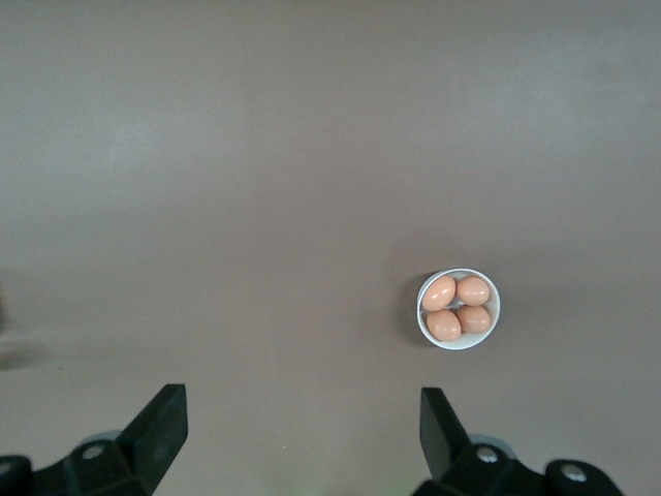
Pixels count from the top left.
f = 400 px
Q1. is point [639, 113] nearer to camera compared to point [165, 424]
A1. no

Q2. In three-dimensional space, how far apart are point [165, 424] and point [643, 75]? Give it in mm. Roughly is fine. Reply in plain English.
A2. It comes to 727 millimeters.

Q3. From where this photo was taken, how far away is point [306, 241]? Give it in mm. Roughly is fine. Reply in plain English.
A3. 579 millimeters from the camera.

